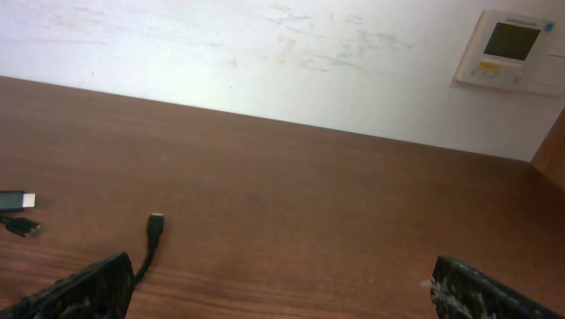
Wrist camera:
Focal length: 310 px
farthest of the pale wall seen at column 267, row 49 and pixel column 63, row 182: the pale wall seen at column 267, row 49
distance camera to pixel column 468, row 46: 0.546 metres
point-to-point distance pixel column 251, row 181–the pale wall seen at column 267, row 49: 0.266 metres
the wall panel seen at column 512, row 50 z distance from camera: 0.544 metres
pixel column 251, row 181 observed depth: 0.428 metres
